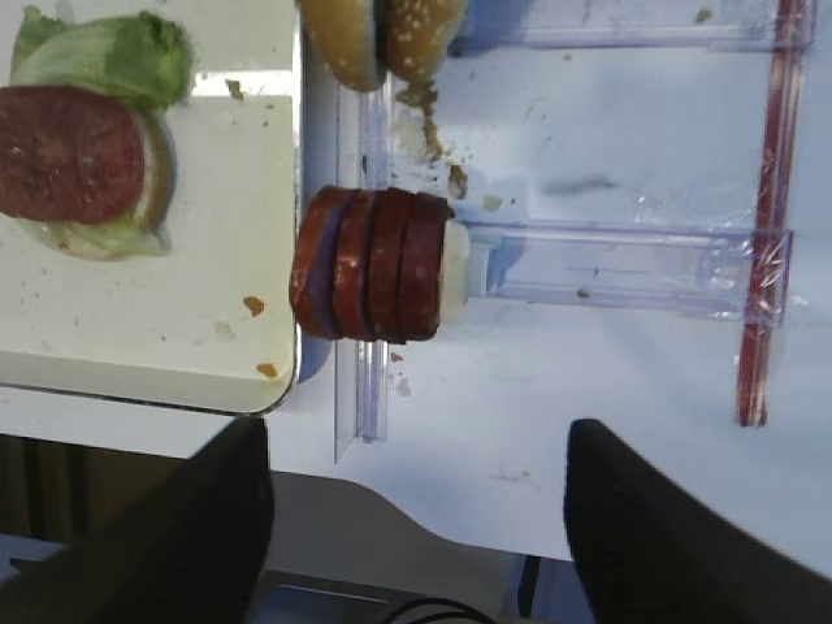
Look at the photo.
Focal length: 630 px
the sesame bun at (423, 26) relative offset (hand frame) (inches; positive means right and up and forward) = +0.1, +3.1, +4.5
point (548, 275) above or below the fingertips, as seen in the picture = above
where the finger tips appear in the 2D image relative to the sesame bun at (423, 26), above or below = below
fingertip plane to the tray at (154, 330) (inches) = 7.8
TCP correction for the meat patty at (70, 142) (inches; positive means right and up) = -6.1, +1.2
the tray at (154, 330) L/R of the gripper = left
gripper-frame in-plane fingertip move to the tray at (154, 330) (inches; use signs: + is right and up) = -5.3, -2.5
